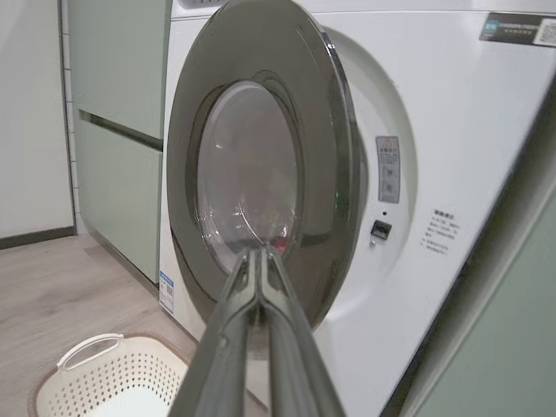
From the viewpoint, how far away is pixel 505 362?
0.324m

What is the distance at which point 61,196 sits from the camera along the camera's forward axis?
102.2 cm

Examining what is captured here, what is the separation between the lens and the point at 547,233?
11.22 inches

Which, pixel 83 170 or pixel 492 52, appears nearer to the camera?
pixel 492 52

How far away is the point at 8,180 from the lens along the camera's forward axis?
869 millimetres

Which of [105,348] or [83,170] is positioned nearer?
[105,348]

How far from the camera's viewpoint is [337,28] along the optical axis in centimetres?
35.9

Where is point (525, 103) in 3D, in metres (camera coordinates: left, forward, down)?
(-0.233, 0.273, -0.099)

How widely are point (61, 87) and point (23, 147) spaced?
0.802 feet

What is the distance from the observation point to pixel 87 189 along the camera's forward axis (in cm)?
98.0

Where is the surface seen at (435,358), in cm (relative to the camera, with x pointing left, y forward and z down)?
(-20.9, 38.0, 20.0)

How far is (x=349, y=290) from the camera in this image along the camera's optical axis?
0.435 m

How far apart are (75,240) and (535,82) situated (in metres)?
1.350

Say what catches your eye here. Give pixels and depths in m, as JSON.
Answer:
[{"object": "washing machine", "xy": [464, 145], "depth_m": 0.305}]

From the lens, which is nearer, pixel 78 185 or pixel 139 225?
pixel 139 225

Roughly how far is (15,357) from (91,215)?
0.540 metres

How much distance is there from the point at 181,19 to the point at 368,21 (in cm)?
36.6

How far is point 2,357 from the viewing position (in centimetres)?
56.4
